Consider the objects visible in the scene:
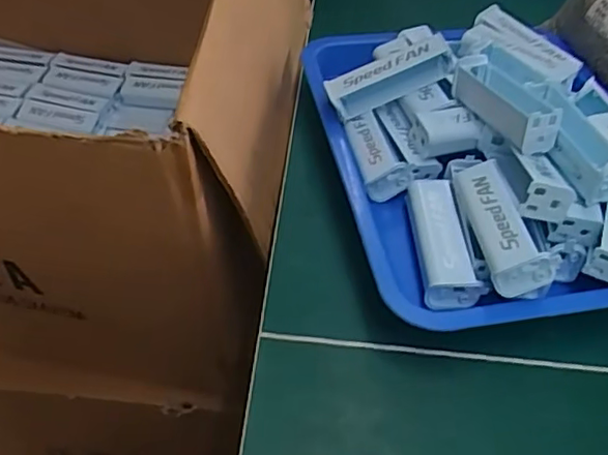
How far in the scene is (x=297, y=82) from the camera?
0.60 metres

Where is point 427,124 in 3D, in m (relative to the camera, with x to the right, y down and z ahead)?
(0.097, -0.081, 0.498)

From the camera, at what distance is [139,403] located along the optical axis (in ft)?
2.32

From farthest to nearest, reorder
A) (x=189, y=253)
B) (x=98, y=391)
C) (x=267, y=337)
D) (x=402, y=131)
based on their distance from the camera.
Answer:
(x=98, y=391) → (x=402, y=131) → (x=189, y=253) → (x=267, y=337)

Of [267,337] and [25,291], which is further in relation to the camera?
[25,291]

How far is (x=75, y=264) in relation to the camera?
1.630 ft

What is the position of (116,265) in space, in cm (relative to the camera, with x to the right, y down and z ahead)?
(-14.4, 2.9, 48.5)

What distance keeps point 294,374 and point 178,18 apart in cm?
60.2

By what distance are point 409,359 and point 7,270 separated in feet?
1.14

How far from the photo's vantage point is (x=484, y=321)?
0.39m

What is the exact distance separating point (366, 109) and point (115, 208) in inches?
8.65

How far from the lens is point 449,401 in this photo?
0.40 metres

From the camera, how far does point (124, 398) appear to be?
70.8 centimetres

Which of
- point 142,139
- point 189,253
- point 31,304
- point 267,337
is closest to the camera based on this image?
point 142,139

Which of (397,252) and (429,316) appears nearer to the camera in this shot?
(429,316)

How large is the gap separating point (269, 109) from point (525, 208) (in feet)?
0.74

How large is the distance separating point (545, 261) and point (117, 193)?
272 millimetres

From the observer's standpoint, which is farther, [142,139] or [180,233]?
[180,233]

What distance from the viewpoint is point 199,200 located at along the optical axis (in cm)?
41.2

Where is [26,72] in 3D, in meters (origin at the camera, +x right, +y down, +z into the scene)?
(-0.360, -0.201, 0.820)

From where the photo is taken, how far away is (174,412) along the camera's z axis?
2.325 ft

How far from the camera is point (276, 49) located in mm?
561

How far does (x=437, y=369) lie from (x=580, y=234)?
0.446 feet
